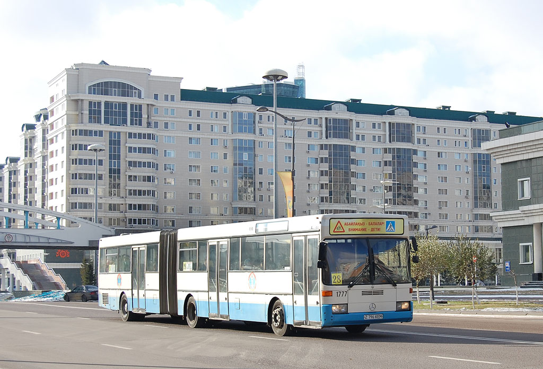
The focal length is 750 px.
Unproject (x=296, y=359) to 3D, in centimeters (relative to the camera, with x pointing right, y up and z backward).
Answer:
(46, -317, -1355)

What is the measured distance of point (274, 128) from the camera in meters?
42.1

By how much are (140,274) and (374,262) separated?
11291 millimetres

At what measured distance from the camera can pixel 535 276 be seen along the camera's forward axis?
47375mm

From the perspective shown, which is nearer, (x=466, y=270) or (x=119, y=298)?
(x=119, y=298)

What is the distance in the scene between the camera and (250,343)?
1672cm

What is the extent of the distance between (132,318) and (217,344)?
11297 mm

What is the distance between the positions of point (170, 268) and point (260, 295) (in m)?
5.82

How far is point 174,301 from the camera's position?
78.4ft

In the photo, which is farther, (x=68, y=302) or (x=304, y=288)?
(x=68, y=302)

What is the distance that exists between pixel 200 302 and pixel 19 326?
6961mm

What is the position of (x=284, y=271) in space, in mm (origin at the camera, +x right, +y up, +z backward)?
(318, -2124, -18281)

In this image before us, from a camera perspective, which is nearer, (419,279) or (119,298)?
(119,298)

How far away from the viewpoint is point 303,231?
1773 centimetres

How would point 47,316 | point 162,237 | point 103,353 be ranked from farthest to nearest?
point 47,316, point 162,237, point 103,353

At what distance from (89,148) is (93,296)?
68.9ft

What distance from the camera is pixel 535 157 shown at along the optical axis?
1858 inches

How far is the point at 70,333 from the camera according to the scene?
21578 millimetres

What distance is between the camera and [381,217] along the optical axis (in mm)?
17578

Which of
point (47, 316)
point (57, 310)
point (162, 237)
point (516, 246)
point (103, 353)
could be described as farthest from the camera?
point (516, 246)

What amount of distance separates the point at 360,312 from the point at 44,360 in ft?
22.7

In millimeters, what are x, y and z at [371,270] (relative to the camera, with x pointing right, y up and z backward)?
(2311, -1992, -17250)

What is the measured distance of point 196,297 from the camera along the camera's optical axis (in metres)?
22.5
